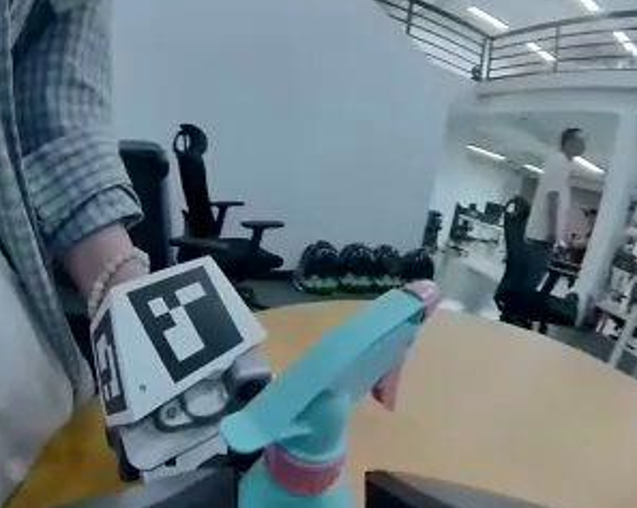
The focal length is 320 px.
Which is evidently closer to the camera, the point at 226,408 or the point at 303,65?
the point at 226,408

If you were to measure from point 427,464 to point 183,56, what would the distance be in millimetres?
2701

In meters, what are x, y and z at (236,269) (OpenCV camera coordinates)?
(-0.528, 0.089, 2.069)

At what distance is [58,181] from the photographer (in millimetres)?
201

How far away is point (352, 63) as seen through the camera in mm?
2687

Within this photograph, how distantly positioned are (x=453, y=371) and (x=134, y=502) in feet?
1.711

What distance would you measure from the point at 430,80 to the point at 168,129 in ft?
8.038

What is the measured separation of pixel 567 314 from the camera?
6.765ft

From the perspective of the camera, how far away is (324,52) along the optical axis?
2563 millimetres

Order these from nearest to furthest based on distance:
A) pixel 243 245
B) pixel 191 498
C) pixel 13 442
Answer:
pixel 191 498
pixel 13 442
pixel 243 245

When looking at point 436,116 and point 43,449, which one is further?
point 436,116

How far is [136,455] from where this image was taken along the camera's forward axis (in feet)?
0.430

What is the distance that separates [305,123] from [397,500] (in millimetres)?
2838

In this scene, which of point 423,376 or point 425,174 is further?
point 425,174

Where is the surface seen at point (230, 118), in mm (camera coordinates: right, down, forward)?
(-651, -1047, 2403)

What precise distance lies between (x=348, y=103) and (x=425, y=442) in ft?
9.460

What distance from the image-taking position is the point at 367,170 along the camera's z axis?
118.93 inches

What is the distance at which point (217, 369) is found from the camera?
0.164 m

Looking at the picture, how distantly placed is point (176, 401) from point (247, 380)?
0.135 feet

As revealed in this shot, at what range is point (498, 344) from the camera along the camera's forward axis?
61.9cm

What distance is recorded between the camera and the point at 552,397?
1.454 ft

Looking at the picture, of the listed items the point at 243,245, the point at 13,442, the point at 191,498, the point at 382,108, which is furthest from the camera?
the point at 382,108

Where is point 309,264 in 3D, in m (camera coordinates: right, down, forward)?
(-0.075, 0.092, 2.897)
